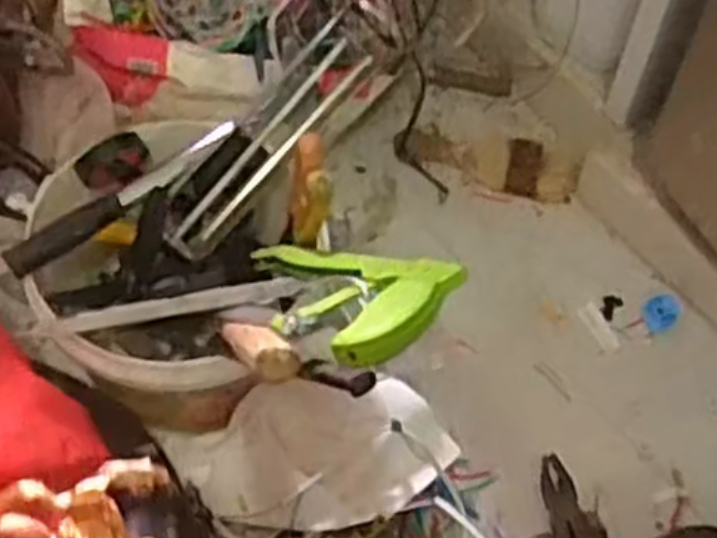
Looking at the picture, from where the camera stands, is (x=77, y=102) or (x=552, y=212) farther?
(x=552, y=212)

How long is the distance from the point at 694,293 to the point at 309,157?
1.327 feet

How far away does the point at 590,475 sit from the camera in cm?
88.5

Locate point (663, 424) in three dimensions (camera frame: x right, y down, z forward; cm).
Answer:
(27.4, 14.1, 91.5)

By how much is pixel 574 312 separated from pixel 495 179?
0.163 meters

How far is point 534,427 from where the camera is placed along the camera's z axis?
90.0 cm

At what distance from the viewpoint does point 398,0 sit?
38.77 inches

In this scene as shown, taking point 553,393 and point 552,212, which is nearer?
point 553,393

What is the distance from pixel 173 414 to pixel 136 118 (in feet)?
0.848

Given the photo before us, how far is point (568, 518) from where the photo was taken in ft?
2.684

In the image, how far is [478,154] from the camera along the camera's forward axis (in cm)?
105.0

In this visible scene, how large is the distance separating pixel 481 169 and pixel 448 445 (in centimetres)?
32.4

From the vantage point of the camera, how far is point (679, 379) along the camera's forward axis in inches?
36.31

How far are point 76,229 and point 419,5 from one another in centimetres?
41.2

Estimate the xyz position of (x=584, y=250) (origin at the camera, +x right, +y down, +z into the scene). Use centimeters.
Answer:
(22.0, -1.6, 100.8)

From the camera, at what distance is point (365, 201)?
39.66 inches

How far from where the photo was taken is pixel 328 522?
0.812 m

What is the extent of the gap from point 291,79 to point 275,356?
31.9 cm

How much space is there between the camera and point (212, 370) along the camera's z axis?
0.765 metres

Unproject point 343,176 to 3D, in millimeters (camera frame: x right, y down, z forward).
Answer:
(-14, -88, 1034)
